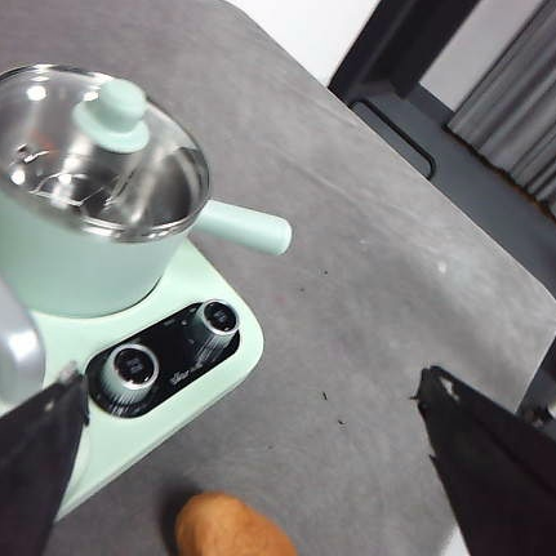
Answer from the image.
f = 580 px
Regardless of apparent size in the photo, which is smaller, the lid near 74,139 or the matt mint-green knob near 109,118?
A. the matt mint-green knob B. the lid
A.
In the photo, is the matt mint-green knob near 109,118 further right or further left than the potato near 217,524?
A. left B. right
A.
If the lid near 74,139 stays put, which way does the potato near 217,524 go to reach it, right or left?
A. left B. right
A.
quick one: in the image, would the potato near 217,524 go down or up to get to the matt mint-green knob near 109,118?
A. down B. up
B.
